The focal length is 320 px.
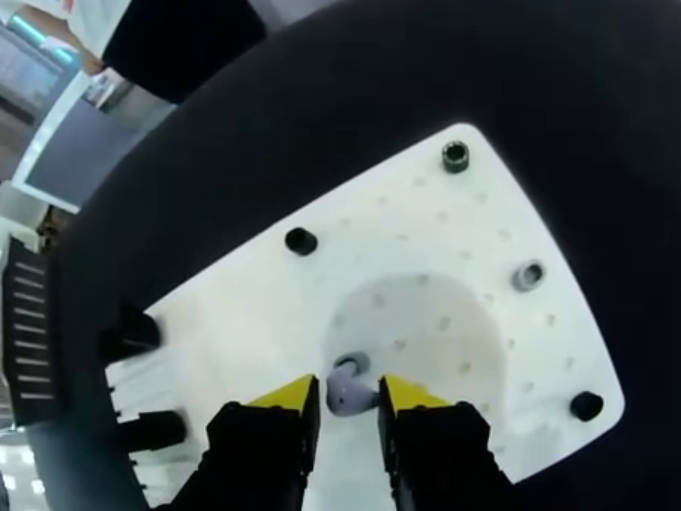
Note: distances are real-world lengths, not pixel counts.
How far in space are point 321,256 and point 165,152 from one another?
0.183m

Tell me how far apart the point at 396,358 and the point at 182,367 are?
0.124m

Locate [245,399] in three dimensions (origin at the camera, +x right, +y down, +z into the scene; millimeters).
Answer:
(-48, 71, 141)

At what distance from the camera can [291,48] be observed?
207 millimetres

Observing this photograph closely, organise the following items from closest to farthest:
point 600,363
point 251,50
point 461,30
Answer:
point 600,363 → point 461,30 → point 251,50

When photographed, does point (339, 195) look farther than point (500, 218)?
Yes

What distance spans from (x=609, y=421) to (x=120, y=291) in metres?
0.312

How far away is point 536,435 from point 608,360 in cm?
4.3

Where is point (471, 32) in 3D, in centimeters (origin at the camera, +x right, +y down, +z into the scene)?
(8.1, -14.6, 15.5)

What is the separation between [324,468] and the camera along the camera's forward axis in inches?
4.71

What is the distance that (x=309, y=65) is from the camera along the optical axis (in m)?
0.192

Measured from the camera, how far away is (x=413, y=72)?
16.1cm

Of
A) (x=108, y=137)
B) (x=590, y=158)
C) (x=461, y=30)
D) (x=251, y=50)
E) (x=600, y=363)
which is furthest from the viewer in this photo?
(x=108, y=137)

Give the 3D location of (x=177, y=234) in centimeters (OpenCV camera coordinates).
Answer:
(-10.9, -1.5, 19.3)

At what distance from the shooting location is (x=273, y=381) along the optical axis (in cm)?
13.9

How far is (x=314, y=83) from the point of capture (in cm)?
18.5

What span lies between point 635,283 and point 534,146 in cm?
8.1

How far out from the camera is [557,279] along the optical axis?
106 millimetres

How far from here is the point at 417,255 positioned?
5.10 inches

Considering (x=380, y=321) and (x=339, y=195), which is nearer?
(x=380, y=321)

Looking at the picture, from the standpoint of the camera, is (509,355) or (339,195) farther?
(339,195)

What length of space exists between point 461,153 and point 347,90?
0.085 metres

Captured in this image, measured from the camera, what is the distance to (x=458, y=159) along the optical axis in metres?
0.132
